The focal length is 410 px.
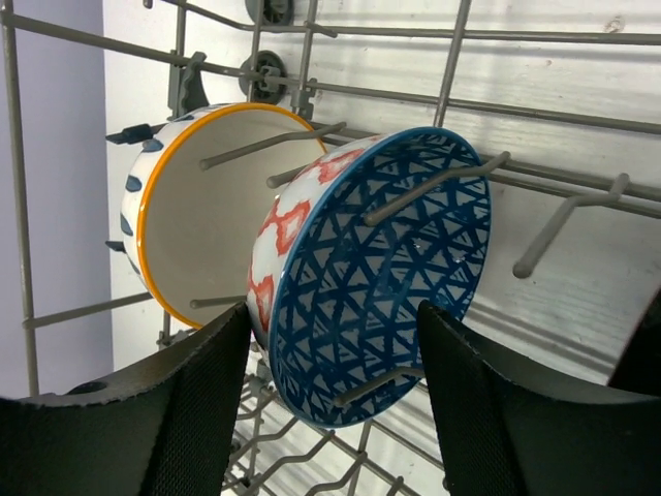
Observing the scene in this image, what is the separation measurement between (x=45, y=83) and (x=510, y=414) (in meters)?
0.56

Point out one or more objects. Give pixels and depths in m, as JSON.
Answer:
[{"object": "blue-and-red bowl", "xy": [377, 289], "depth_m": 0.206}, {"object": "white striped bowl", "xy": [201, 222], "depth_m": 0.183}]

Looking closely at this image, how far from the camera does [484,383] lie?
0.277 ft

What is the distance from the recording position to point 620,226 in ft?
0.57

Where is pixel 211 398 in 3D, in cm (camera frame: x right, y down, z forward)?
(-3.2, 3.6, 10.2)

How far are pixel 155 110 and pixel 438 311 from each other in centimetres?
36.5

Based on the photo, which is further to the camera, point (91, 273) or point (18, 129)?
point (91, 273)

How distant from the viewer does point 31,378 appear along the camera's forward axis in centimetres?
22.2

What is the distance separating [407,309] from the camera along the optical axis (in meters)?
0.20

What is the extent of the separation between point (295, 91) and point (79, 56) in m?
0.36

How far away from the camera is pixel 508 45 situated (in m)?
0.19

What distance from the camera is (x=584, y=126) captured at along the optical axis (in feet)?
0.59

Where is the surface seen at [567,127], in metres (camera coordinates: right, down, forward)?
(0.104, -0.058, 0.183)

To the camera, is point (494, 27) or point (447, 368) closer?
point (447, 368)

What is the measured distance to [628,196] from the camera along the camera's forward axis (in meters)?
0.17

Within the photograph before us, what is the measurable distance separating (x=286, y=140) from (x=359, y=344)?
0.346 feet

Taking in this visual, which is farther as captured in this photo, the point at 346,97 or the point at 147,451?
the point at 346,97

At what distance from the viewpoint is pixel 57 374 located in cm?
55.9
